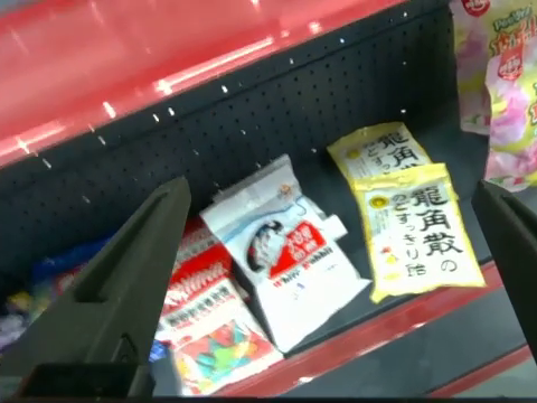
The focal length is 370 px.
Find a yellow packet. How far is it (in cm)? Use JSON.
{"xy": [422, 256], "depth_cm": 45.2}
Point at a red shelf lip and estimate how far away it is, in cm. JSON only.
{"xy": [66, 63], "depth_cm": 12.0}
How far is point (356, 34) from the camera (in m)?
0.505
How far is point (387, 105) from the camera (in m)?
0.602
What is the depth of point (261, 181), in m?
0.518
